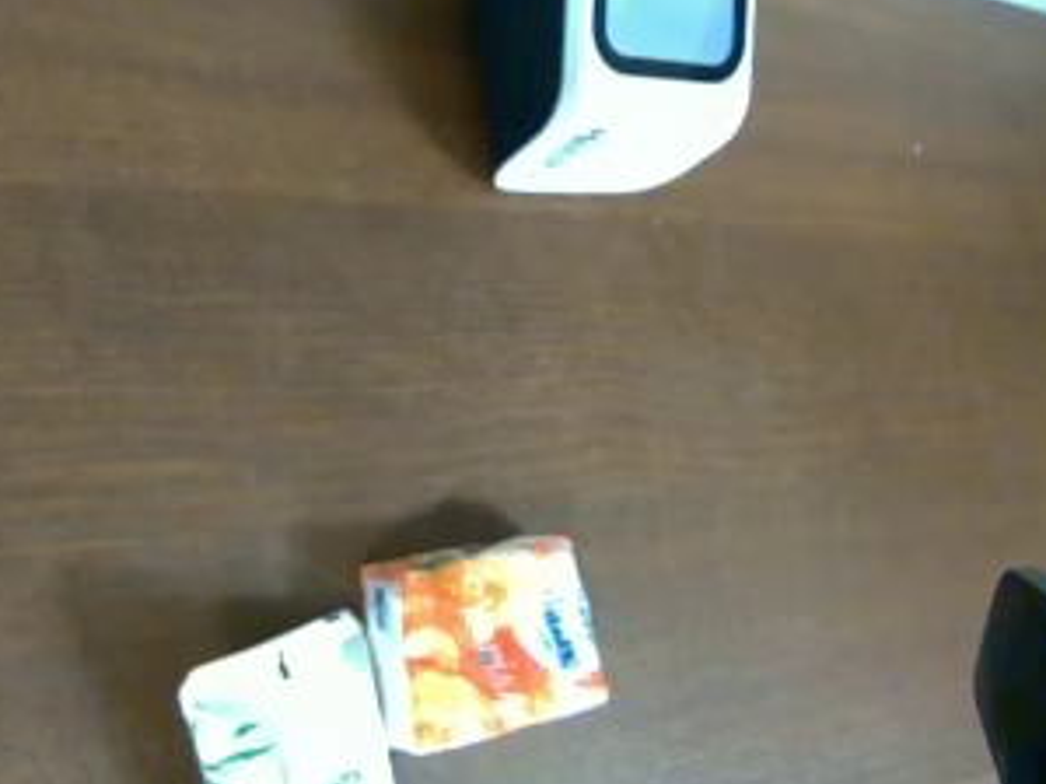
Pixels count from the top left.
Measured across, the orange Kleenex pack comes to 2.1 in.
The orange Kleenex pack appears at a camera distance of 13.5 in.
